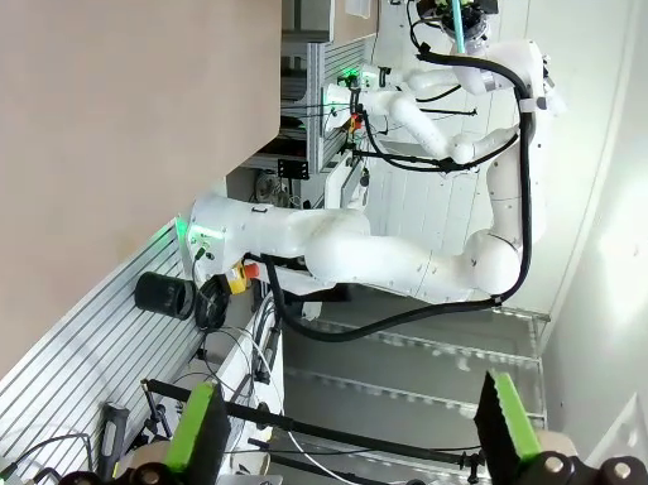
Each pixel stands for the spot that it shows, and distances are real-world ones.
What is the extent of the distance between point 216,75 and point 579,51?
3.060 m

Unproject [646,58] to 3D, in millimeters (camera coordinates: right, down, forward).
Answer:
(2219, -1313, 2423)

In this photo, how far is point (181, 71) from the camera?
2.175 ft

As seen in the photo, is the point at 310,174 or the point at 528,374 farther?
the point at 528,374

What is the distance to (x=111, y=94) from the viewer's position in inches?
20.16

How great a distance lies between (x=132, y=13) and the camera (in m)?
0.513

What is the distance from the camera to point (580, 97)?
290.3 cm

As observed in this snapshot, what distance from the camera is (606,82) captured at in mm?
2781

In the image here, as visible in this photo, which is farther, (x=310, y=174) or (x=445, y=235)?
(x=445, y=235)

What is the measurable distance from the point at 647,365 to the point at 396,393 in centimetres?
174.4

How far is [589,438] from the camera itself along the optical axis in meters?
2.418

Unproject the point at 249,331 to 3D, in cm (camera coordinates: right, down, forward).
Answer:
(-22.6, 26.8, 134.7)

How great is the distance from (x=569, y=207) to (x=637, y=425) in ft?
6.123

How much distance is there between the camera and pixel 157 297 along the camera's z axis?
831 millimetres

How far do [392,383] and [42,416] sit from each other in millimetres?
2869

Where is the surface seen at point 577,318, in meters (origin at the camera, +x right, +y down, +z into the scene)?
(1.958, 0.559, 3.103)

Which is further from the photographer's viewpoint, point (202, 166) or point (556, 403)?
point (556, 403)

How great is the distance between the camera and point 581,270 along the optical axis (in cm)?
322.8

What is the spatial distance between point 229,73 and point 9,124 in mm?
515

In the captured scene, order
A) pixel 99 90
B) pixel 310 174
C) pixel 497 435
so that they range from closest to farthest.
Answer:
pixel 497 435
pixel 99 90
pixel 310 174

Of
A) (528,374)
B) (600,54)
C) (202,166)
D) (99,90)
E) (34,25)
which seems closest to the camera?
(34,25)

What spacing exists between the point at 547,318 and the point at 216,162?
12.118 feet

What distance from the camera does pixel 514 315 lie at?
3833mm
